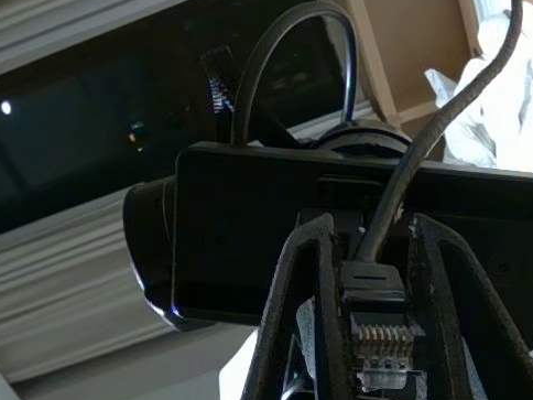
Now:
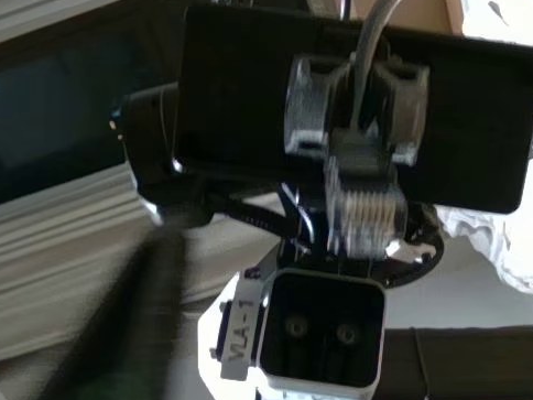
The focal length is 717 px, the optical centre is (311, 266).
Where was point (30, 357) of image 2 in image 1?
[57, 375]
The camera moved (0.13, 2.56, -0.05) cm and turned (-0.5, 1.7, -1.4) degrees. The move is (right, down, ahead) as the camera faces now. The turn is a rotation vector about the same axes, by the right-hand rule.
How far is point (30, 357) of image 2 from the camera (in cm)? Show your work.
Same point in image 1: (57, 375)
Lens distortion: small
Corrected for the turn = (57, 375) rotated by (0.5, -1.7, 1.4) degrees = (31, 363)
Parallax in y = 363 - 357 = 6 px, too small to triangulate
Depth by eye ≈ 302.0 cm
